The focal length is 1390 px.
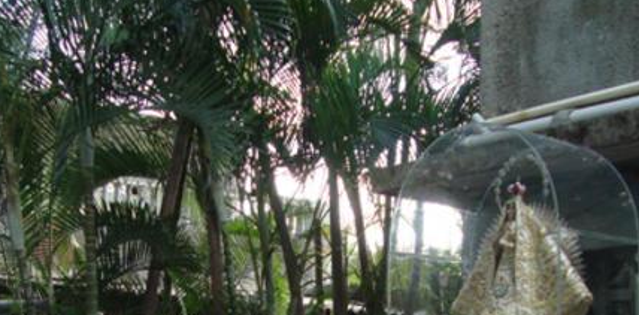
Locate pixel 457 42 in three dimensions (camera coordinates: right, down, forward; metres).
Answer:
(1.30, -1.08, 13.09)

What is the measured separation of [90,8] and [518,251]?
3853mm

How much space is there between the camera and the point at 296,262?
12.9m

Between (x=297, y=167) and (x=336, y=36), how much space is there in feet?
4.21

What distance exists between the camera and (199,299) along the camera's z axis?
42.6 feet

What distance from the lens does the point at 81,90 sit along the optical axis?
10093mm

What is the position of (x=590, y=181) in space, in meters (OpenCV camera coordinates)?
(1.66, 0.15, 8.51)

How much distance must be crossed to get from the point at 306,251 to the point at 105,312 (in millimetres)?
2517

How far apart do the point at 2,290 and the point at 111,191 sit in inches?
102

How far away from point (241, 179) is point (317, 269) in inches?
51.6

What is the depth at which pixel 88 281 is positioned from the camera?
34.3ft

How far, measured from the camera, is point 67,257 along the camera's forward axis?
46.5 feet

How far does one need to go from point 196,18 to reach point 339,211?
2.78 metres

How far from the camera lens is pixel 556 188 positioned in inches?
337

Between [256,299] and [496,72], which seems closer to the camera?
[496,72]

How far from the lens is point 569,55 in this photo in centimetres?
975

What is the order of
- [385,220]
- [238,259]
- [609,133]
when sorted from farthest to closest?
[238,259]
[385,220]
[609,133]

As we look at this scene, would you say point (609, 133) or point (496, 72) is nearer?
point (609, 133)

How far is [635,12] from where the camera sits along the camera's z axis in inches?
366

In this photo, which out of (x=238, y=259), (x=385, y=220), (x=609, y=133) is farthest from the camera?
(x=238, y=259)

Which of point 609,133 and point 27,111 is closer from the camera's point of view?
point 609,133

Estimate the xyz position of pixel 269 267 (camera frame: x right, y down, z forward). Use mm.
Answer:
(-486, 1073, 13437)

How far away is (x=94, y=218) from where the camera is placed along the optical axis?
35.3 ft
